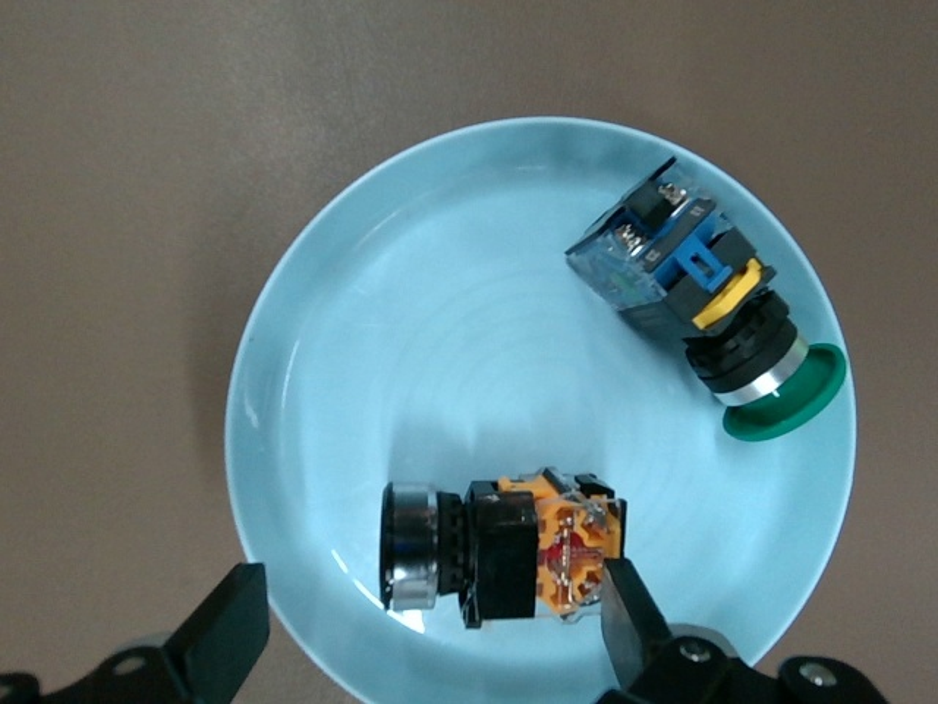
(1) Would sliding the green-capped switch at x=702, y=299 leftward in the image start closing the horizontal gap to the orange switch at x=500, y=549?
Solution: yes
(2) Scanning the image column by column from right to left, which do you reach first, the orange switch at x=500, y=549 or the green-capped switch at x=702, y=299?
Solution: the green-capped switch
